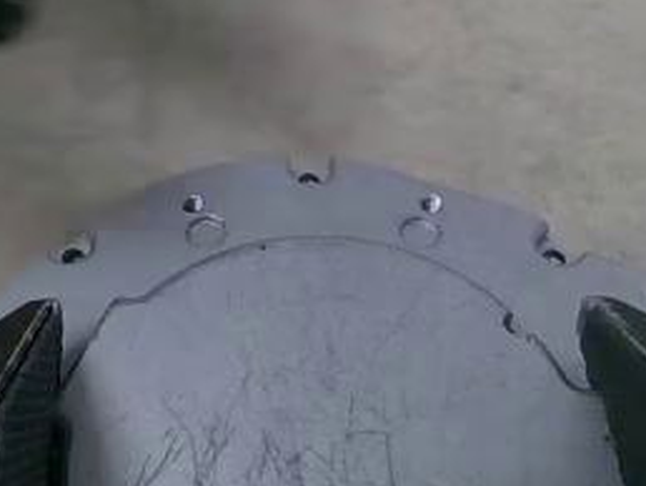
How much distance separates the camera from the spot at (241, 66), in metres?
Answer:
0.167 m.
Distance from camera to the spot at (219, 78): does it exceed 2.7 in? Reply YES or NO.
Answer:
YES.
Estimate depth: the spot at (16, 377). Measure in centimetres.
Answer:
8.7 cm.
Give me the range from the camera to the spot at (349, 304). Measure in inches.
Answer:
4.3 in.
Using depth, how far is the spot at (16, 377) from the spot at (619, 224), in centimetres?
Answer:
9.6 cm.
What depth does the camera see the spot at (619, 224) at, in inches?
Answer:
6.0 in.
